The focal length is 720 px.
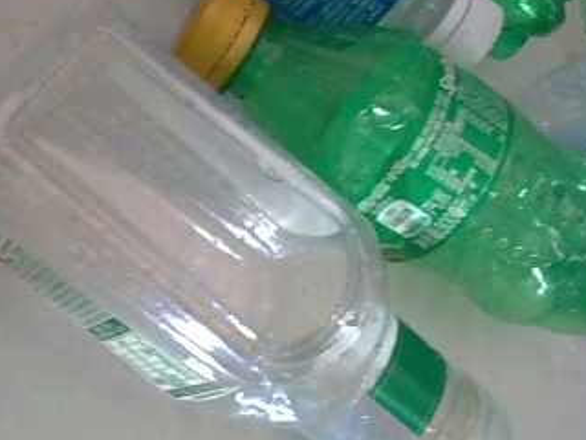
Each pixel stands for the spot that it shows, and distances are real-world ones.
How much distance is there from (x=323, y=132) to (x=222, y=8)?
43mm

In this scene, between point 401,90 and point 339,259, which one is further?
point 401,90

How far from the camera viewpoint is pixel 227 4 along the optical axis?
192 millimetres

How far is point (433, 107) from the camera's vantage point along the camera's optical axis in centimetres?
19.6

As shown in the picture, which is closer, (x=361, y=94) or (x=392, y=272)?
(x=361, y=94)

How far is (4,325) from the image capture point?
0.185m

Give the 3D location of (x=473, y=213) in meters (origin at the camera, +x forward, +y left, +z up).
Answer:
(0.205, -0.050, 0.002)

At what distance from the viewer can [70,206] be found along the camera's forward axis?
0.146 metres

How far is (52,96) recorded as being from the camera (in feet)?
0.482

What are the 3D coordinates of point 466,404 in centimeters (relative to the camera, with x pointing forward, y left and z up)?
(19.4, -4.5, -4.8)

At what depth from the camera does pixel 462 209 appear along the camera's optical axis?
20.3 centimetres

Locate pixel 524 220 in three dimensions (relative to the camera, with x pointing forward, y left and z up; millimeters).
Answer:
(212, -67, 0)

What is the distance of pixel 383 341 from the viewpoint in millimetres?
182

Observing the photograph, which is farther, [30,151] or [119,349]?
[119,349]

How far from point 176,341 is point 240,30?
3.37 inches

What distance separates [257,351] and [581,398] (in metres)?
0.172

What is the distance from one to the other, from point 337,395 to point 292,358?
19mm

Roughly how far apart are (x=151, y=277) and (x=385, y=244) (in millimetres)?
87

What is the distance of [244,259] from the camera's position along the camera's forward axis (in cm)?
16.1

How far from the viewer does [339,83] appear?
0.196m

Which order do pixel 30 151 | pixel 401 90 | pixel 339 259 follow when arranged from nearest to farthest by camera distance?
1. pixel 30 151
2. pixel 339 259
3. pixel 401 90

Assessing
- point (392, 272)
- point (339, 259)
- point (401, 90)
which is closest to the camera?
point (339, 259)

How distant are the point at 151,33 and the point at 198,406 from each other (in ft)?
0.380
